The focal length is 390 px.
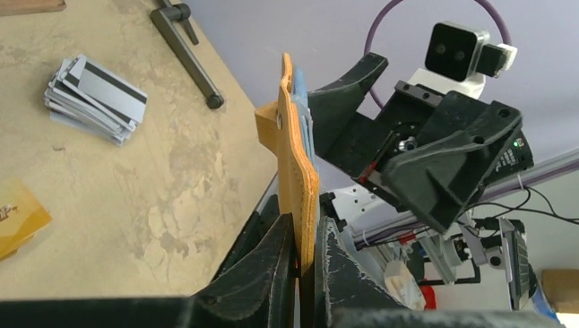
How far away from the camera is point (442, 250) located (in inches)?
57.30

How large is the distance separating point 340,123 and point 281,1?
0.55m

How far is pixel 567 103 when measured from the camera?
0.69 meters

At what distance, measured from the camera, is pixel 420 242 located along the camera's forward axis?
56.64 inches

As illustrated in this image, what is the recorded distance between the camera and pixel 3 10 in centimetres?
47.0

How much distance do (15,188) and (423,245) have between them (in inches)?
52.97

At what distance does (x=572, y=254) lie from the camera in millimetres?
2541

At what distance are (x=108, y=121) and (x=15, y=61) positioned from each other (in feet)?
0.37

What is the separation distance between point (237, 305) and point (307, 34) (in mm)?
772

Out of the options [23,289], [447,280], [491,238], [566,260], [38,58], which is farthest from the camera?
[566,260]

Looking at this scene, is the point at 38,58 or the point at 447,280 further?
the point at 447,280

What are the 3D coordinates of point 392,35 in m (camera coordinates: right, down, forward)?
(0.202, -0.252, 0.736)

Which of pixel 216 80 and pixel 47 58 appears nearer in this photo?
pixel 47 58

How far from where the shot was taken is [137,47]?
0.63 metres

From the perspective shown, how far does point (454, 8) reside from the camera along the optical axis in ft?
2.22

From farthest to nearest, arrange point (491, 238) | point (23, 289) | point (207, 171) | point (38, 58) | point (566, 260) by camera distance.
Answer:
point (566, 260) > point (491, 238) > point (207, 171) > point (38, 58) > point (23, 289)

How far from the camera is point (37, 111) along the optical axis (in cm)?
46.2

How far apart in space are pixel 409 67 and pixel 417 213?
0.59 metres

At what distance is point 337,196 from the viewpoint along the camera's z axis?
1.976 ft

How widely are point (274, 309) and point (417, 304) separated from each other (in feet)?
3.41

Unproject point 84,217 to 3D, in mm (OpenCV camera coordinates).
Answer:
(-228, 60, 456)

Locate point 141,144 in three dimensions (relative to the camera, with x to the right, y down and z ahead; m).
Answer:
(-0.206, -0.027, 0.562)

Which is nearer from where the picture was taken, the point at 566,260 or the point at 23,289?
the point at 23,289
